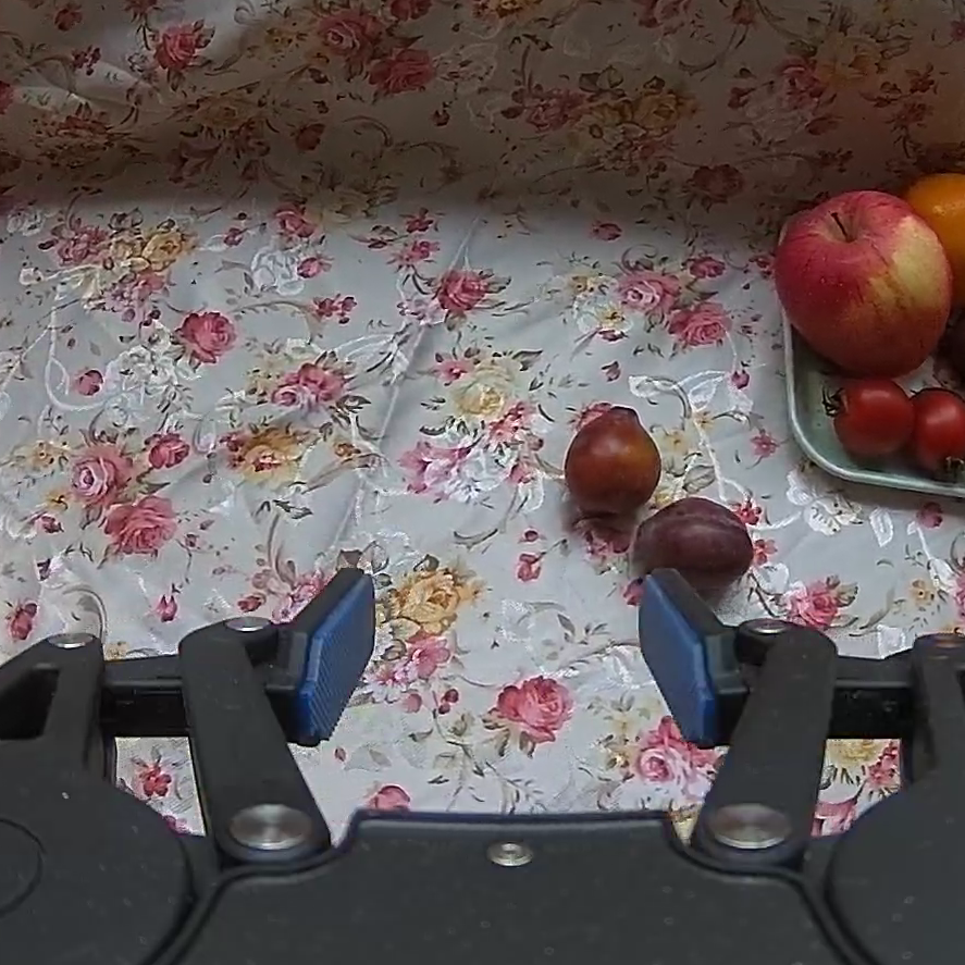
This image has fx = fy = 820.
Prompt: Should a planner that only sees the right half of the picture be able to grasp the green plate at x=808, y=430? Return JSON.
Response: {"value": "yes"}

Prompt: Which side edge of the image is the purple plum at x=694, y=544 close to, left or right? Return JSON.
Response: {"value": "right"}

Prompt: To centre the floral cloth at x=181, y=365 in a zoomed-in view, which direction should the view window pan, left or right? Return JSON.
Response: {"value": "left"}

